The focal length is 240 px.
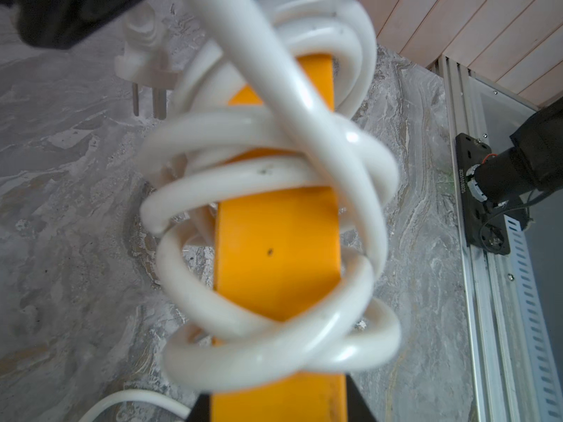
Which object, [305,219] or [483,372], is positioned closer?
[305,219]

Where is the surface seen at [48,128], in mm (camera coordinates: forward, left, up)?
(228, 227, 75)

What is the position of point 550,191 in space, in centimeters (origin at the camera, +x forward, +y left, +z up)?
(29.9, -33.6, 2.3)

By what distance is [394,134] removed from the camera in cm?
37.8

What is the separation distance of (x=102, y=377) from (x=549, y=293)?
0.55m

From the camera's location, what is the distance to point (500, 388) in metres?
0.27

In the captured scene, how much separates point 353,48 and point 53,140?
0.945 feet

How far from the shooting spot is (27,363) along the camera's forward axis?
0.16 meters

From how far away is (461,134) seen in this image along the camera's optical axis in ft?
1.36

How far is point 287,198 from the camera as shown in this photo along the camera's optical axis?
0.06m

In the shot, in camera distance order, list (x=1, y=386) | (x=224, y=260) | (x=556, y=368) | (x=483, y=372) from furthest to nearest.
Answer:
(x=556, y=368), (x=483, y=372), (x=1, y=386), (x=224, y=260)

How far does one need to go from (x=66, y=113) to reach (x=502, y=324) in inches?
21.92

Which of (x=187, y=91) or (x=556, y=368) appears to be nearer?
(x=187, y=91)

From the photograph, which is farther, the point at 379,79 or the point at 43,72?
the point at 379,79

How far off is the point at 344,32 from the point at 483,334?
1.228 ft

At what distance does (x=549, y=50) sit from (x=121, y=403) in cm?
83.0

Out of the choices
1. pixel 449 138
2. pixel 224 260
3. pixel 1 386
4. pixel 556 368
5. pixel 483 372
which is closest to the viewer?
pixel 224 260

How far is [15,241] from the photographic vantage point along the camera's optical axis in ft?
0.62

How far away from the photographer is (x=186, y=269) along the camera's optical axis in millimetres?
60

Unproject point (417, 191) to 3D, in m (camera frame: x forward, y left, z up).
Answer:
(0.346, -0.198, 0.025)

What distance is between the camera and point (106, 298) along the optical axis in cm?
19.2

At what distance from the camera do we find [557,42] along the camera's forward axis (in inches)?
18.28

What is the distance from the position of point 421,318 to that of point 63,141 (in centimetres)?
41.6
